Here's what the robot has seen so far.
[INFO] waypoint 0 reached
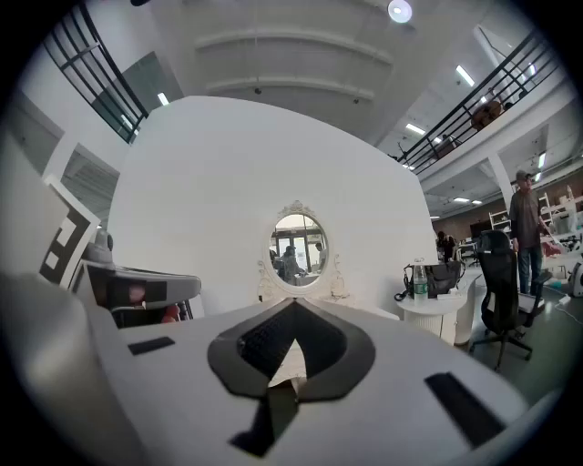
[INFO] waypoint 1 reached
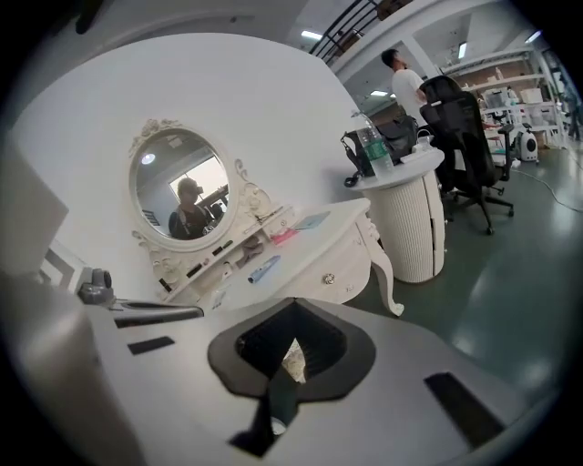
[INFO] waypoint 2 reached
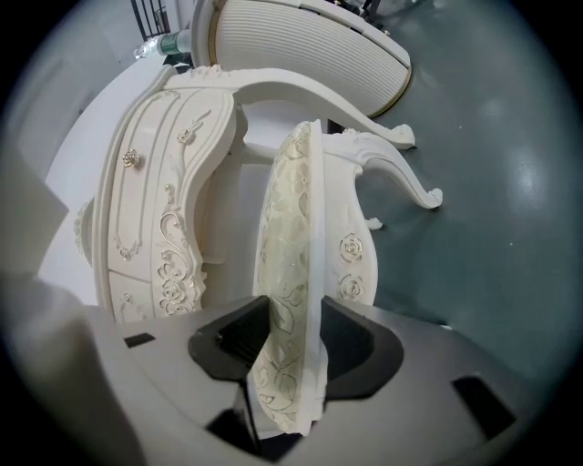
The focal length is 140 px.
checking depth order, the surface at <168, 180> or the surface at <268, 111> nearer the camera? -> The surface at <168, 180>
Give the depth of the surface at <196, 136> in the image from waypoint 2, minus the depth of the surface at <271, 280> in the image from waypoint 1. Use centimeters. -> -15.4 centimetres
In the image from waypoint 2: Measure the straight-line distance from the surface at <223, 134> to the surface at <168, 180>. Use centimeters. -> About 11.1 centimetres
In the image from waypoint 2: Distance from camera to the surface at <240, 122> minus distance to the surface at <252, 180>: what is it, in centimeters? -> About -26.4 centimetres
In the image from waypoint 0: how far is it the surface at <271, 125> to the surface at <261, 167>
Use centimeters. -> About 57.8 centimetres
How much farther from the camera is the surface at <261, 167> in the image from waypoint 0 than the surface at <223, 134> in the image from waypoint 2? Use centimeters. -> 90.6 centimetres
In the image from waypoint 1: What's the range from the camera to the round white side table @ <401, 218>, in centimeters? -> About 57.2 centimetres
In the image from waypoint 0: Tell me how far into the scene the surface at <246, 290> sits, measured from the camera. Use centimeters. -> About 89.1 centimetres
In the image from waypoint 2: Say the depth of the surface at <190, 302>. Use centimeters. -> About 17.5 centimetres
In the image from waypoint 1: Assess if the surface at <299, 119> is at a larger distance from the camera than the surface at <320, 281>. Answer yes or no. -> Yes
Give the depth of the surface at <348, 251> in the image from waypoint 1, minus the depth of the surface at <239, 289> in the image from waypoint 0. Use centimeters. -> -49.7 centimetres
